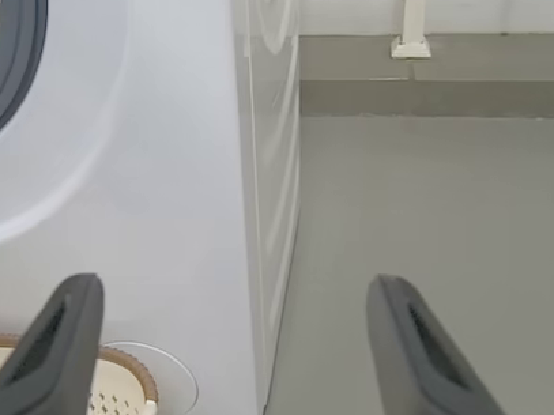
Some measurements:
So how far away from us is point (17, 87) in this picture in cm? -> Approx. 46.0 cm.
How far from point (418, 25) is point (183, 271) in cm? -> Approx. 84.3 cm.
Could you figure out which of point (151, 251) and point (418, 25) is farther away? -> Point (418, 25).
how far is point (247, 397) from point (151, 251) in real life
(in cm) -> Approx. 17.1 cm.
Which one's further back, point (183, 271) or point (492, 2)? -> Point (492, 2).
